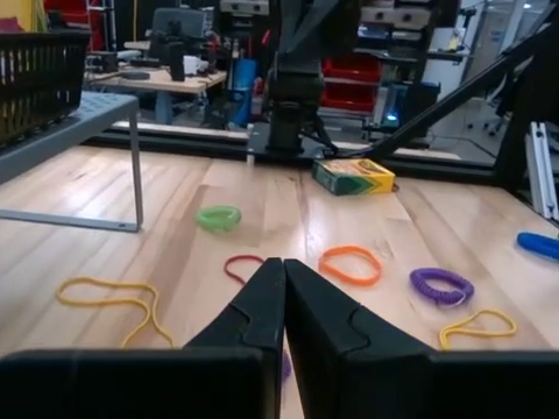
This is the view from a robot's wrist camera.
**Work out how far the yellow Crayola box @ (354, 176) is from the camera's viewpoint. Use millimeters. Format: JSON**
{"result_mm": 524}

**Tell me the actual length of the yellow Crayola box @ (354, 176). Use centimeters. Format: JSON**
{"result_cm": 11.3}

